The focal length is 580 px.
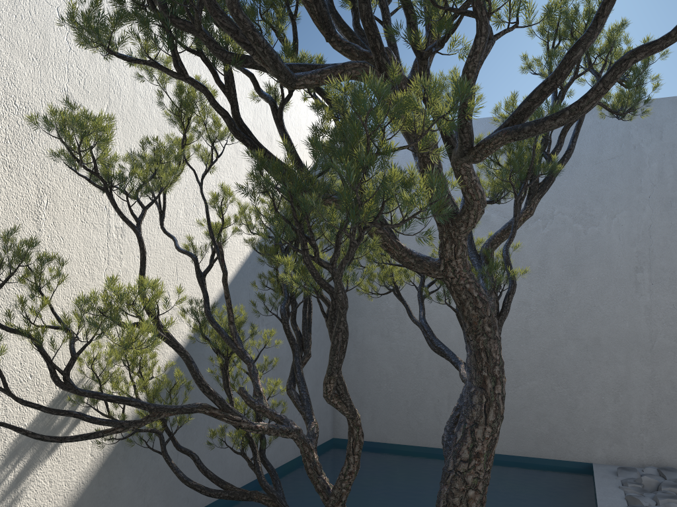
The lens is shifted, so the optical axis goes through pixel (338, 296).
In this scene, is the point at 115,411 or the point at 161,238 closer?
the point at 115,411

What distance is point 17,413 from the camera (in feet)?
7.49

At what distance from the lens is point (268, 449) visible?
4145 mm

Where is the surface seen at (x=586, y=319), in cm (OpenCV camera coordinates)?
(191, 18, 450)

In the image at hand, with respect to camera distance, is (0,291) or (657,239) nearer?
(0,291)

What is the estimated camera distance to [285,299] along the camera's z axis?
251 cm

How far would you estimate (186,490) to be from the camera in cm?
328

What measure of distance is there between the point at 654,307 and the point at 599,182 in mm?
1032

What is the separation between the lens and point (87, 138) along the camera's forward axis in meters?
1.58

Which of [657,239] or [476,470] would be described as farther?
[657,239]

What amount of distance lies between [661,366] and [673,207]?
1.17 metres

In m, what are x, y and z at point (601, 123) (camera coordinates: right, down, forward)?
(2.02, -1.33, 4.49)

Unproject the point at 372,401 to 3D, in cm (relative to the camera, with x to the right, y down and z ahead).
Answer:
(30, 93, 514)

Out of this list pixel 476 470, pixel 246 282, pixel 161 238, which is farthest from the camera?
pixel 246 282

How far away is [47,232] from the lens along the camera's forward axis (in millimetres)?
2412

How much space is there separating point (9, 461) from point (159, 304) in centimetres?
106

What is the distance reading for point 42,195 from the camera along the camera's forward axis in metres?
2.39

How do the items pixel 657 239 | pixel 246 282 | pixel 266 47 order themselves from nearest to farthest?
1. pixel 266 47
2. pixel 246 282
3. pixel 657 239

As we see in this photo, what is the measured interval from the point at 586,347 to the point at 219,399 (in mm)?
3444

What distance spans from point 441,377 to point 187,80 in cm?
376

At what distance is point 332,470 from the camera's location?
14.4 feet

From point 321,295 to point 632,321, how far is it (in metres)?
3.43

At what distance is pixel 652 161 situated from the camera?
4355 millimetres
